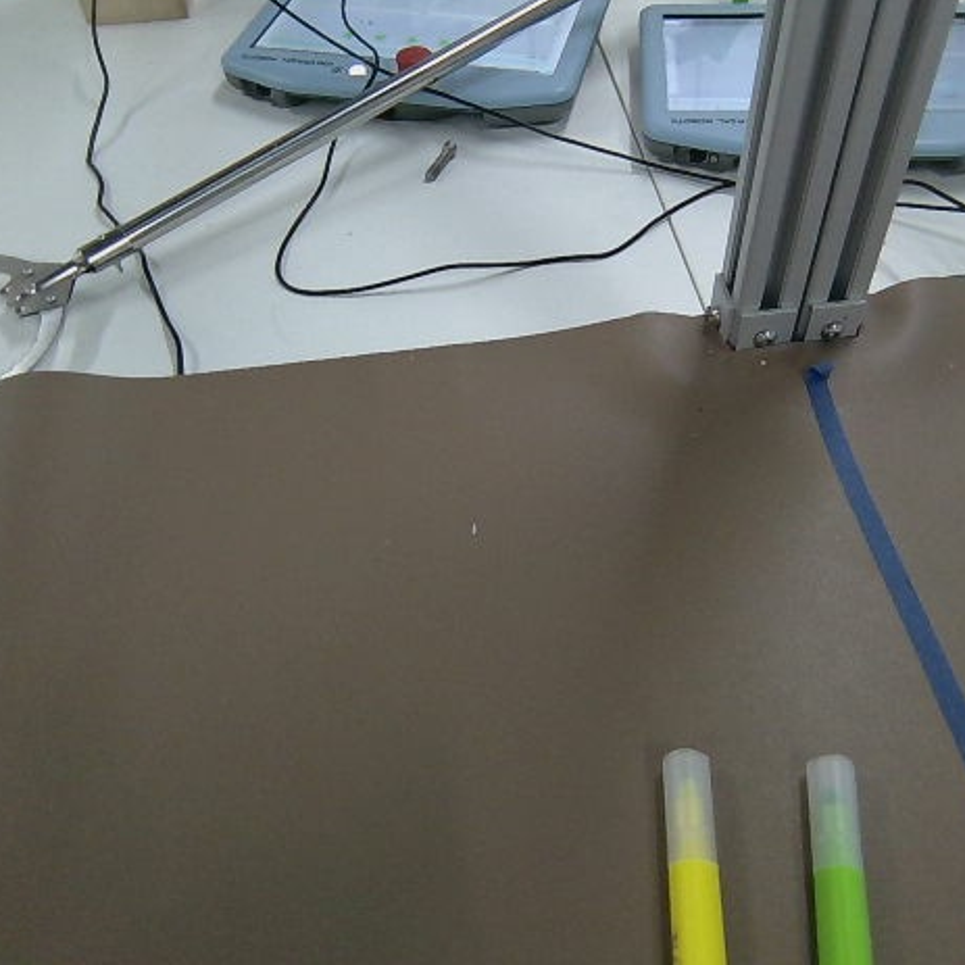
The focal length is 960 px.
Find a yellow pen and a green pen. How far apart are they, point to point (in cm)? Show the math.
Yellow pen: pixel (688, 807), depth ≈ 31.5 cm
Green pen: pixel (832, 788), depth ≈ 31.6 cm
Difference in the image plane ≈ 4.8 cm
Depth difference = 31.6 - 31.5 = 0.1 cm
Total distance = √(difference in the image plane² + depth difference²) = √(4.8² + 0.1²) = 4.8 cm
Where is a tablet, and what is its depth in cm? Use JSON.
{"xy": [699, 48], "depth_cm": 79.6}
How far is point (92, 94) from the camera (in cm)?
81.1
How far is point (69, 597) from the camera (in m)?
0.374
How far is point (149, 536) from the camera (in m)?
0.392
